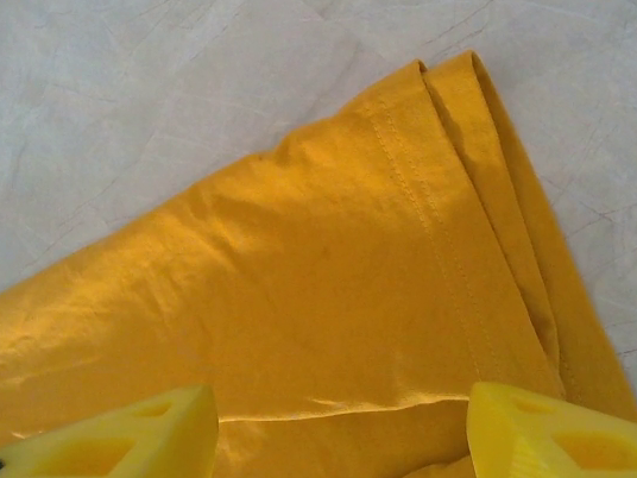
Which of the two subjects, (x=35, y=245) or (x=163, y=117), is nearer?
(x=163, y=117)

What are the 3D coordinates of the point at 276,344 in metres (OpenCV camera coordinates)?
(-0.018, 0.045, 0.203)

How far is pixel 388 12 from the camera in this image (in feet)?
0.575

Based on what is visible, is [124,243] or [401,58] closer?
[401,58]

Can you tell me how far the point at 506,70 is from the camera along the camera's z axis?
0.517 ft

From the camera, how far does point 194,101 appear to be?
0.220 m

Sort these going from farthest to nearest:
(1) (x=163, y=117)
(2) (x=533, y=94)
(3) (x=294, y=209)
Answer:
(1) (x=163, y=117)
(3) (x=294, y=209)
(2) (x=533, y=94)

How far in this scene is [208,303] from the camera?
22.0 cm

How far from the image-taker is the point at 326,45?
0.188 meters

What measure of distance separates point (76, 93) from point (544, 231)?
24.5cm

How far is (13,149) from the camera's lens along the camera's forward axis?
28.5cm

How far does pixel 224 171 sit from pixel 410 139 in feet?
0.287

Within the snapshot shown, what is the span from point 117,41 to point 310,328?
177 millimetres

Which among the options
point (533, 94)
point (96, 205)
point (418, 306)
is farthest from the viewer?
point (96, 205)

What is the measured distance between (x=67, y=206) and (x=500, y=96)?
0.763 ft

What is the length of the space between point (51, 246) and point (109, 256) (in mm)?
58

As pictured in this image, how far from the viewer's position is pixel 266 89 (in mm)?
202

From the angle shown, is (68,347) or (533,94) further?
(68,347)

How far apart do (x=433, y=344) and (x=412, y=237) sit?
0.132 feet

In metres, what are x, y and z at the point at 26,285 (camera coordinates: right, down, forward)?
(-0.172, 0.028, 0.279)

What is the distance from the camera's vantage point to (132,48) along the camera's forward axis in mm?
236

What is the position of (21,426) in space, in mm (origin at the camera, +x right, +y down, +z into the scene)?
(-176, 111, 282)

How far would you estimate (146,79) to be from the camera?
233 mm
